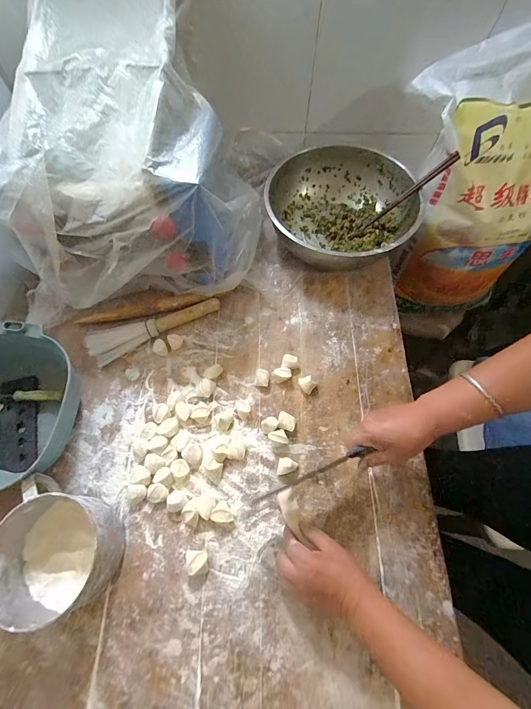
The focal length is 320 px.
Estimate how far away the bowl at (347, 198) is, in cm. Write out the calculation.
Edges: (264, 207), (423, 207)
Physical span ≈ 33.4 cm
Span in pixels = 423 - 264 = 159 px
Distance = focal length · physical span / span in pixels = 320 · 33.4 / 159 = 67.2 cm
